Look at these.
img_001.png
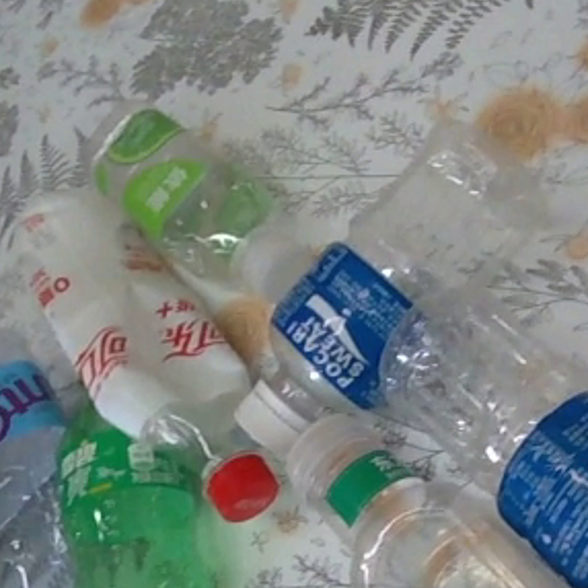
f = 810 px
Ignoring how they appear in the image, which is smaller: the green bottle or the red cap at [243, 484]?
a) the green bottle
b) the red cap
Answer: b
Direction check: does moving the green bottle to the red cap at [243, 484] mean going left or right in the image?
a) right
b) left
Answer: a
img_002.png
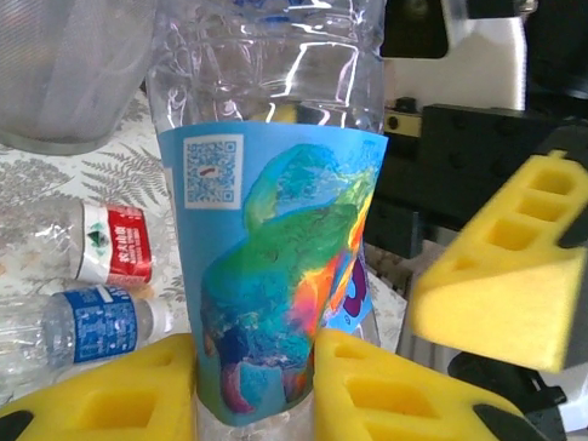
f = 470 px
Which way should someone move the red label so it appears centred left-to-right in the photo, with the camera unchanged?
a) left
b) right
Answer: b
